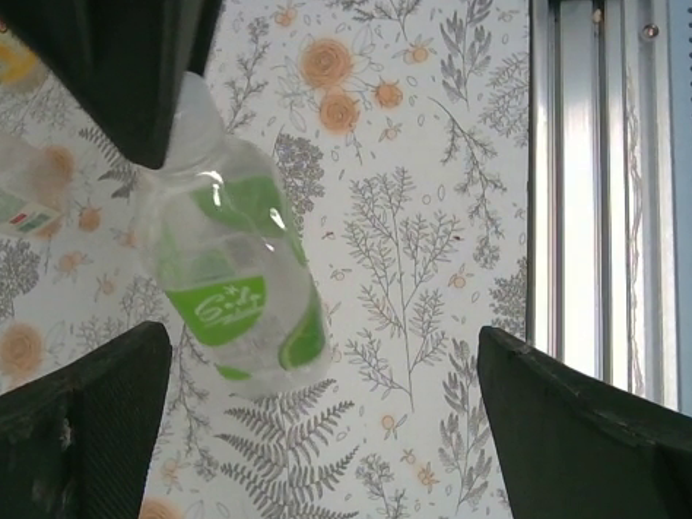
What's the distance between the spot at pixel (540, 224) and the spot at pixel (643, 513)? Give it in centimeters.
33.8 centimeters.
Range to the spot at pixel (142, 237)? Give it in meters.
0.204 meters.
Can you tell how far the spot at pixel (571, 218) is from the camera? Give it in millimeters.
396 millimeters.
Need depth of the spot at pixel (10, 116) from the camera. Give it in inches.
18.4 inches.
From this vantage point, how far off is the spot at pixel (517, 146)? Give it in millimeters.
408 millimeters.
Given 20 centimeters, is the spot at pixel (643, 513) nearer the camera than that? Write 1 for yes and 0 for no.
1
